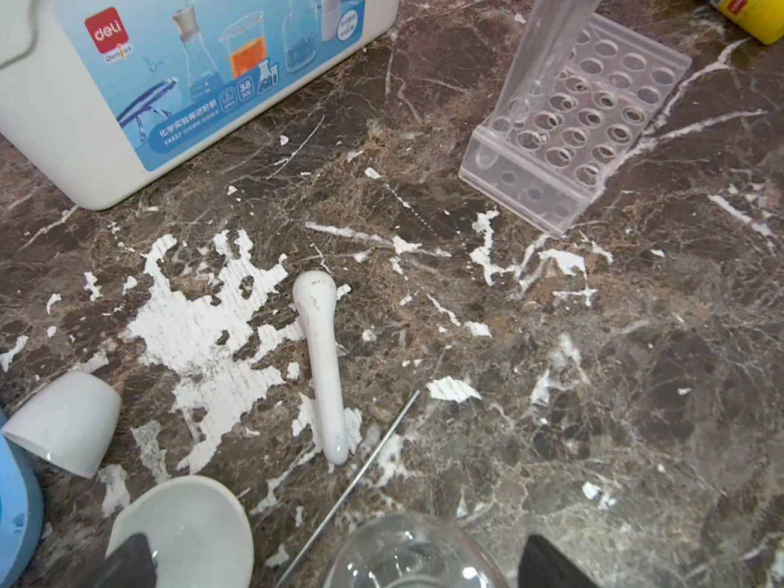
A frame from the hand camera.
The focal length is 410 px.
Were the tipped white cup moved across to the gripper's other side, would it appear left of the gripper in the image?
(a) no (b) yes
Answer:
(a) no
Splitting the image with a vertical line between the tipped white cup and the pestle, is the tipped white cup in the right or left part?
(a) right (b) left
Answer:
(b) left
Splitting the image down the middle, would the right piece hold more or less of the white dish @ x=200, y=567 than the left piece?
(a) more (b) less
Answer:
(b) less
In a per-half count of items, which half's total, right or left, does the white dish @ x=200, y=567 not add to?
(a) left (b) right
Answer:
(b) right
